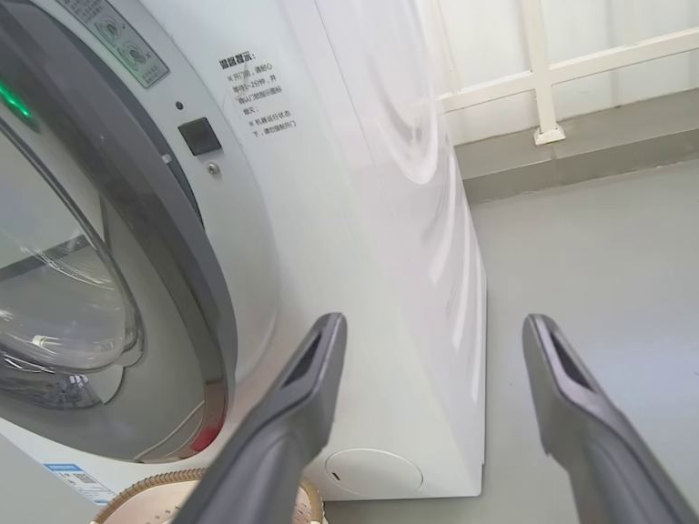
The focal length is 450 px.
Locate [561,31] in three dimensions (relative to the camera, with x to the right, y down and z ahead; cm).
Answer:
(53.0, -58.6, 108.6)

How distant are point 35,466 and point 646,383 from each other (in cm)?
112.2

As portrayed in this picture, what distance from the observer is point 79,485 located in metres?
0.695

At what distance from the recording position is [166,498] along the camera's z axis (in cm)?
55.4

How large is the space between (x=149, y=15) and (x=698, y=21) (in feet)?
4.131

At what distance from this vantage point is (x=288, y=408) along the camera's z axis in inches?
3.16

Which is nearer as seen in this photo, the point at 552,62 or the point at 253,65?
the point at 253,65

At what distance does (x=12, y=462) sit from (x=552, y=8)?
5.221 feet

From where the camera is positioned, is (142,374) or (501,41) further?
(501,41)

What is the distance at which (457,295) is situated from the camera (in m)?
0.551

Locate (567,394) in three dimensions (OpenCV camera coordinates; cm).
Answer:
(3.8, 2.4, 7.3)

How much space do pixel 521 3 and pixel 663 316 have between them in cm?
84.3

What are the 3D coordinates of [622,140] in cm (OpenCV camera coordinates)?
(65.5, -29.8, 100.7)

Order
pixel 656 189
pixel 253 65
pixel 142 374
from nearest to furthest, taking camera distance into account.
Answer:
pixel 253 65 → pixel 142 374 → pixel 656 189

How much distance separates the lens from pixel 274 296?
38.0cm

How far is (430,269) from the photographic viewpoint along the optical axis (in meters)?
0.450

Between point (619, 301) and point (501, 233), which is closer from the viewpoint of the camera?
point (619, 301)

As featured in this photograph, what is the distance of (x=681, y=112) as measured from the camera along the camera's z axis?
39.78 inches

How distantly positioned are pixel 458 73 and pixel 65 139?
110.8 centimetres

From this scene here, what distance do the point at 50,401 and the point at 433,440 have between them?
15.21 inches

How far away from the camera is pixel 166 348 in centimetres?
36.7

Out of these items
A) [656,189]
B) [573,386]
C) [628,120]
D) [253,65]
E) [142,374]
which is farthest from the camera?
[628,120]

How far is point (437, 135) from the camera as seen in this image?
59.9 cm
